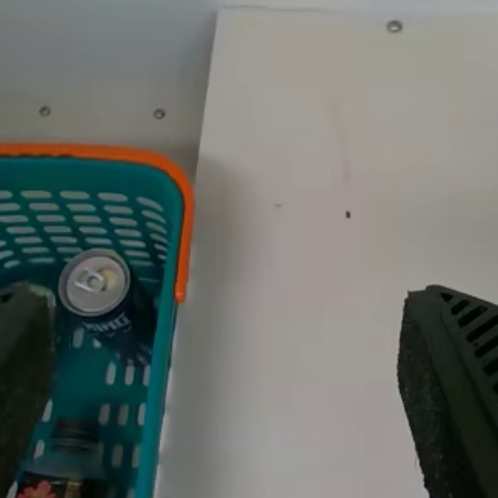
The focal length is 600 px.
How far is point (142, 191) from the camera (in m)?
0.486
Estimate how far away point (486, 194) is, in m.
0.491
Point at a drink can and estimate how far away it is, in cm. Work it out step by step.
Position in the image: (102, 292)
Edge pixels: (87, 330), (137, 282)
Size in the image = sqrt((137 - 87)^2 + (330 - 282)^2) = 69 px
Real size ≈ 5.3 cm
Distance from the camera = focal length * real size / size in the image = 600 * 5.3 / 69 = 46.1 cm
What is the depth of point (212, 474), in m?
0.410
